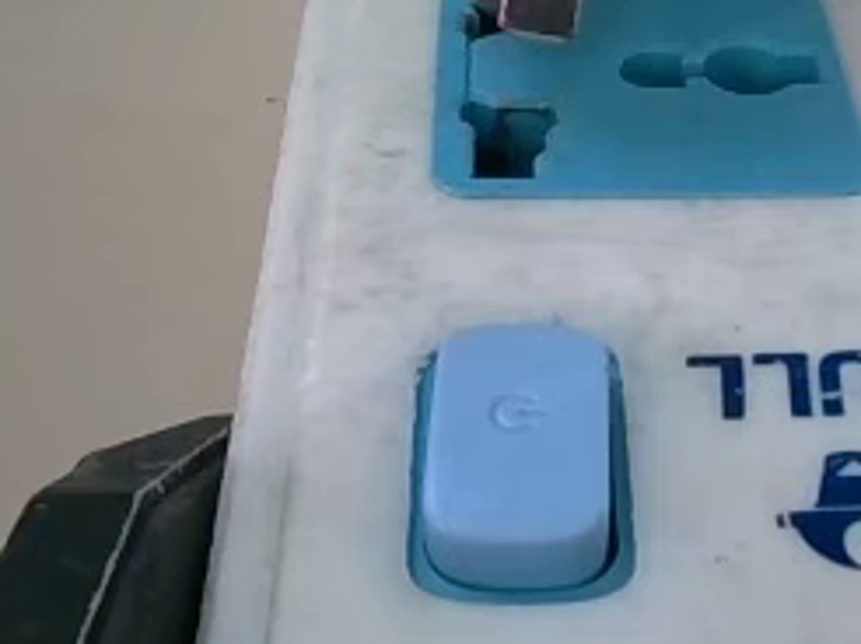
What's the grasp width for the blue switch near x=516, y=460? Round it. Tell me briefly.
About 1 centimeter, judging by the image.
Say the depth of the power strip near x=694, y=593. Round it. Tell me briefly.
Approximately 8 centimeters.
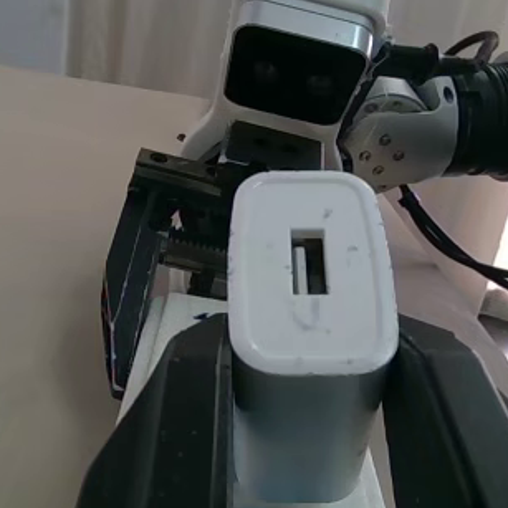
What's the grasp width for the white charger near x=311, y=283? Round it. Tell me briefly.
About 2 centimeters, judging by the image.
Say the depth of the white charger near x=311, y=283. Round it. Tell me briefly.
Approximately 10 centimeters.
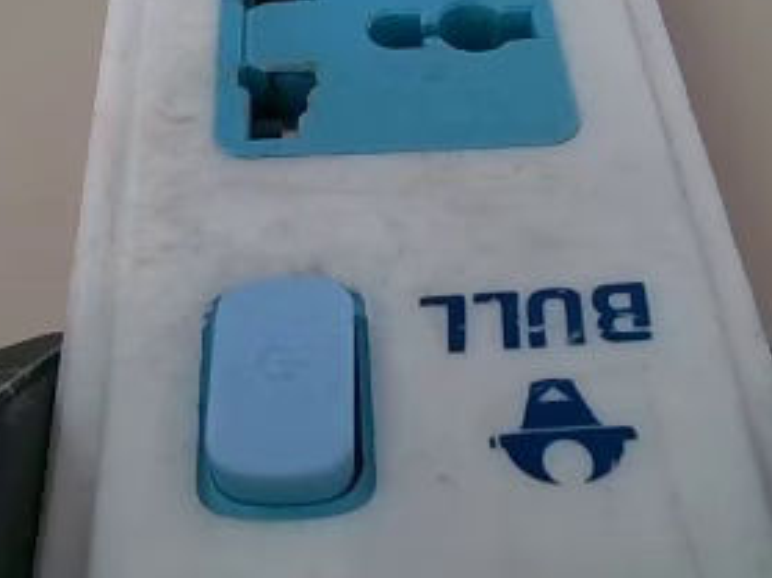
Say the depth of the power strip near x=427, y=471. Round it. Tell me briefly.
Approximately 8 centimeters.
